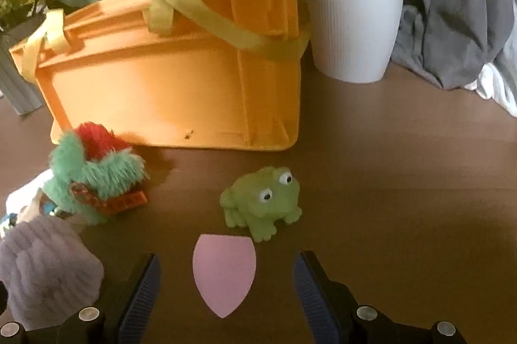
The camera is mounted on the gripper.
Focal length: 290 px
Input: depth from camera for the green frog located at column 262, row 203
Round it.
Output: Its depth is about 17 centimetres.
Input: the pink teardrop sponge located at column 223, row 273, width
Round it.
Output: About 3 centimetres.
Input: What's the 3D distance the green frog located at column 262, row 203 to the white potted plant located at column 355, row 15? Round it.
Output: approx 26 centimetres
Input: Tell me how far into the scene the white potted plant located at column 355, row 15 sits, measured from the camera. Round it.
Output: The depth is 27 centimetres.
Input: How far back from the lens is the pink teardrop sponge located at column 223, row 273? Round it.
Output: Roughly 15 centimetres.
